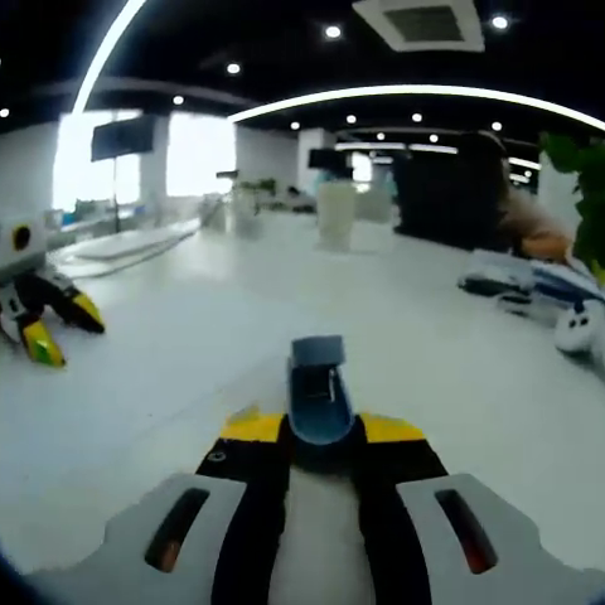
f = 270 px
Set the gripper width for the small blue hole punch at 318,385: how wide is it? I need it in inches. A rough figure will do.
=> 1 in
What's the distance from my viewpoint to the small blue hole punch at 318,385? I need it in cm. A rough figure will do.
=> Roughly 12 cm.
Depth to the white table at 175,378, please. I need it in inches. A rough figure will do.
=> The depth is 6 in.
